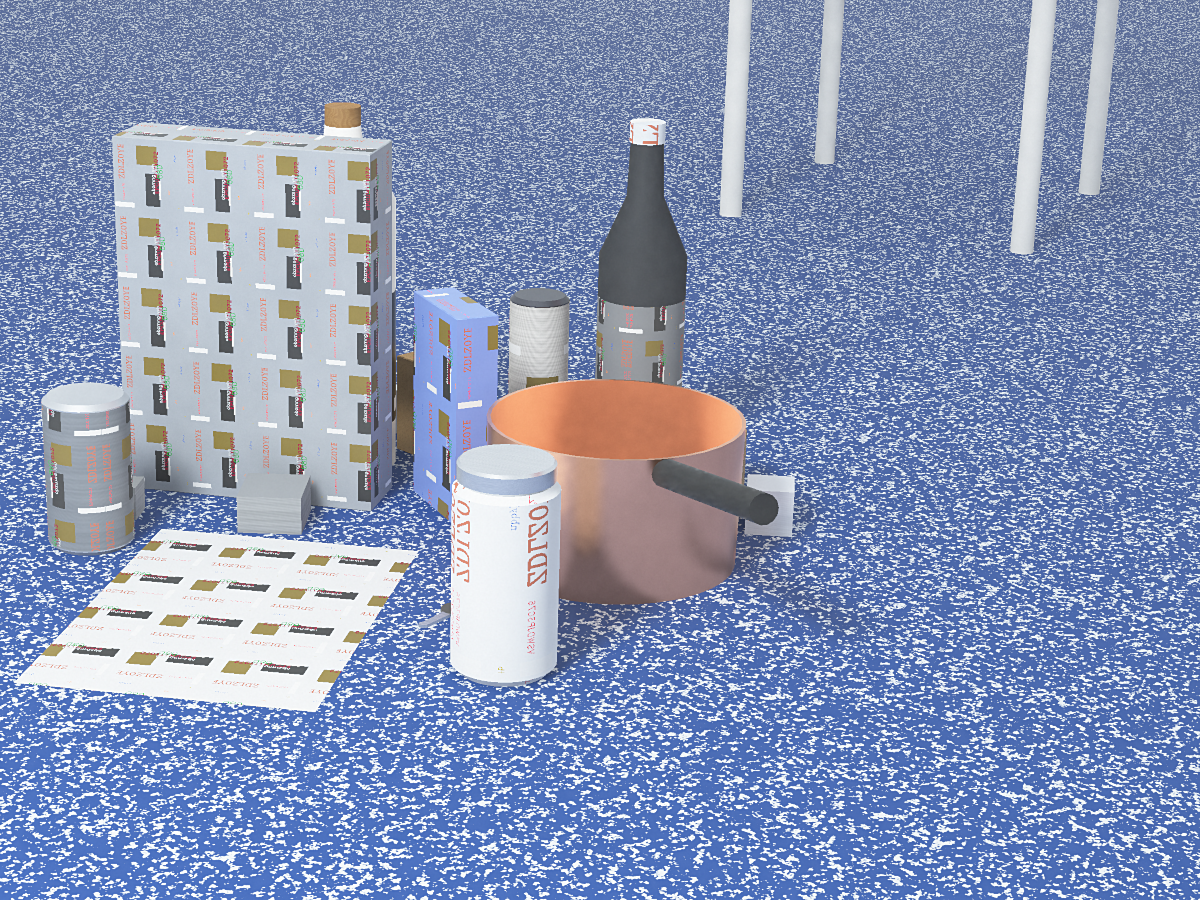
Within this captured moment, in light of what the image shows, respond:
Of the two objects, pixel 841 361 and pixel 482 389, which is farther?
pixel 841 361

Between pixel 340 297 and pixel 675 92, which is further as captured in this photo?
pixel 675 92

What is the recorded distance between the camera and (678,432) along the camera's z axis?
1.84 m

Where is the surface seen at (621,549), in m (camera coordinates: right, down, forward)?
(0.016, 0.074, 1.687)

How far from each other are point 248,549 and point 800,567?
432 millimetres

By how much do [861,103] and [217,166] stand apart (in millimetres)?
2070

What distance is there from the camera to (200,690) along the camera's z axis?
5.053 feet

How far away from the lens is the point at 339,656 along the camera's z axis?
1599 millimetres

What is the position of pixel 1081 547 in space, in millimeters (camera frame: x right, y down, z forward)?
(389, 79, 1843)

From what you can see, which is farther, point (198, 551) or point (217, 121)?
point (217, 121)

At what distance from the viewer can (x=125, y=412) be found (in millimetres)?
1747

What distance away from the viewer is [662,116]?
139.85 inches

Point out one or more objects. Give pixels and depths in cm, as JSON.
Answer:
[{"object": "box", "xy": [256, 308], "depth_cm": 183.5}, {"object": "jar", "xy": [505, 564], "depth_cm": 152.5}]

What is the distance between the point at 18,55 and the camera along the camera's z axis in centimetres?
390.6

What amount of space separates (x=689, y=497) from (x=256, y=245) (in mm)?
439

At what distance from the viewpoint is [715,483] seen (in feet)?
5.16

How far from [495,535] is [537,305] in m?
0.51

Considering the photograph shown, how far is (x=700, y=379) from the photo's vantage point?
2.25 metres
